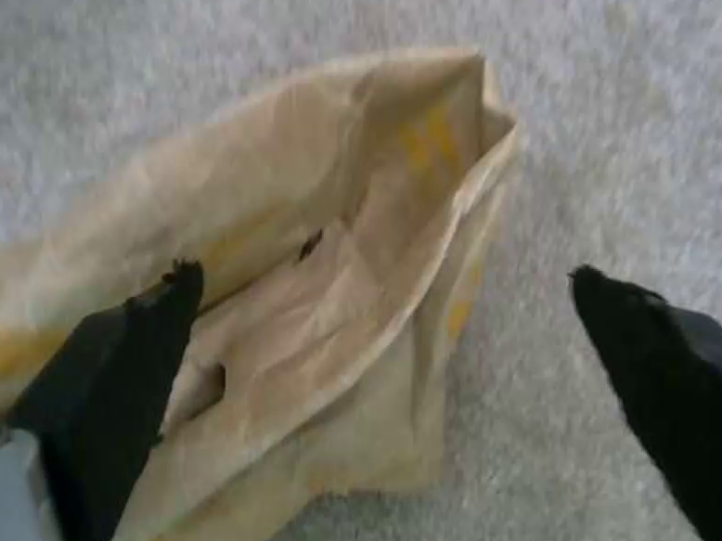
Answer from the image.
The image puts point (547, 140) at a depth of 18 cm.
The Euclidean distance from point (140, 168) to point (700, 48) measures 22 cm.
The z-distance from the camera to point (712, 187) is 18 cm.
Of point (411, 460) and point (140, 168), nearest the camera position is point (140, 168).
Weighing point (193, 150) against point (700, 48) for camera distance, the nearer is point (193, 150).
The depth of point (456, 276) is 12 cm.
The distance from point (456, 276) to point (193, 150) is 7 cm.
